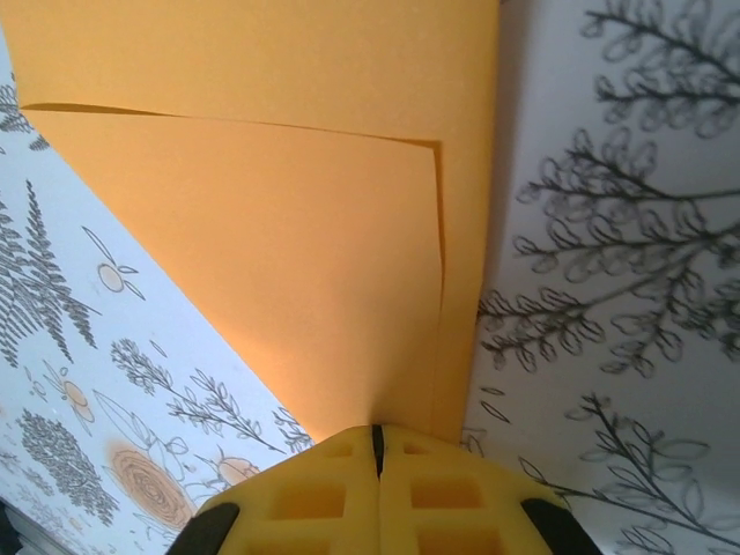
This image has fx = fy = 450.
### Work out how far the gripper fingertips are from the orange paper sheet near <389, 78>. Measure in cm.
Roughly 7 cm.

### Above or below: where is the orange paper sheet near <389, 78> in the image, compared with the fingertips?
Above.

